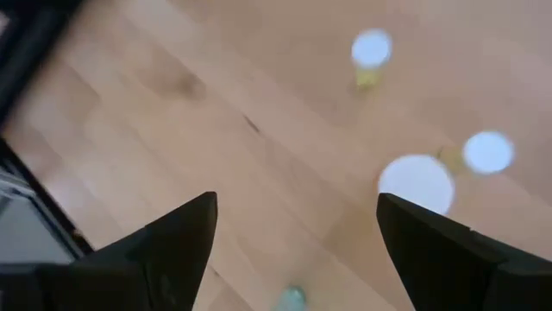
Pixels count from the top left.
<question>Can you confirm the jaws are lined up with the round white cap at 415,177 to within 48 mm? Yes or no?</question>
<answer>no</answer>
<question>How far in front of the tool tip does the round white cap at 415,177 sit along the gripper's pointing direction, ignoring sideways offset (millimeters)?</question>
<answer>70</answer>
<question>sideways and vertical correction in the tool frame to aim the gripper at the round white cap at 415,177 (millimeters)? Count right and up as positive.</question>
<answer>[82, -22]</answer>
